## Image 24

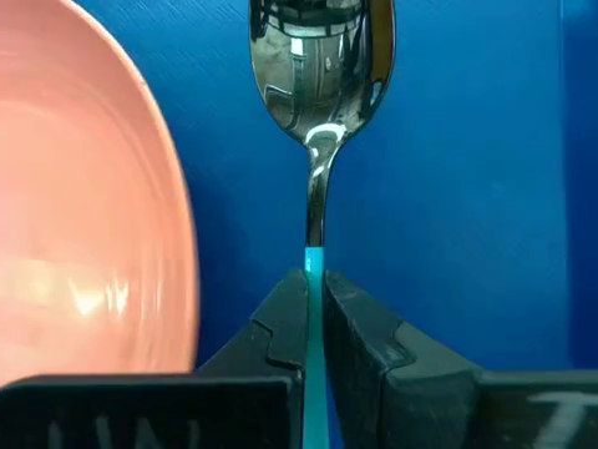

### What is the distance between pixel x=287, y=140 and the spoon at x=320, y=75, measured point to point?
4.6 centimetres

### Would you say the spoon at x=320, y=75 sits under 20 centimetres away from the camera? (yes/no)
yes

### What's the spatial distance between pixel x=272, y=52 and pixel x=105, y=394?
10.0 centimetres

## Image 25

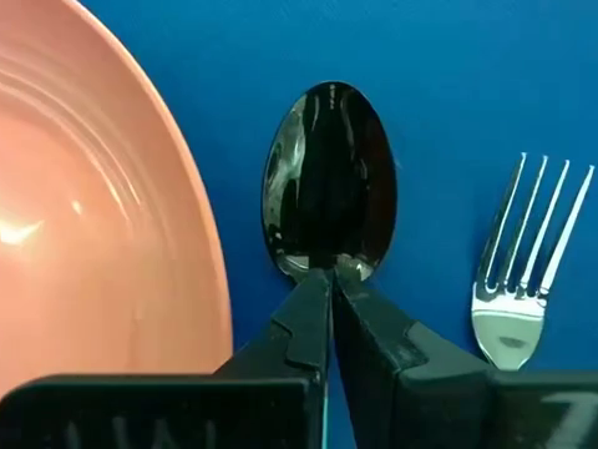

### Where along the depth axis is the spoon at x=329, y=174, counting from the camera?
13.0 centimetres

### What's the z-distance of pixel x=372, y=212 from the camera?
13.1 centimetres

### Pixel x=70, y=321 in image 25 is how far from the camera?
13.1 centimetres

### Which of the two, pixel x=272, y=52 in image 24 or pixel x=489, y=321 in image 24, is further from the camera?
pixel x=489, y=321 in image 24

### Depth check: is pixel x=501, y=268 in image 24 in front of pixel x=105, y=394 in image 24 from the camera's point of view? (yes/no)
no

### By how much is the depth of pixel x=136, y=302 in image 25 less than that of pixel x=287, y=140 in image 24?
2.4 centimetres

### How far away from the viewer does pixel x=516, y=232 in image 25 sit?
14.2 centimetres

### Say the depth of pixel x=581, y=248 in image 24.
13.0 centimetres

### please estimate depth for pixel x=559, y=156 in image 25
14.5 centimetres

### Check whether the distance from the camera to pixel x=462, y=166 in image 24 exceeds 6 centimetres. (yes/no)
yes

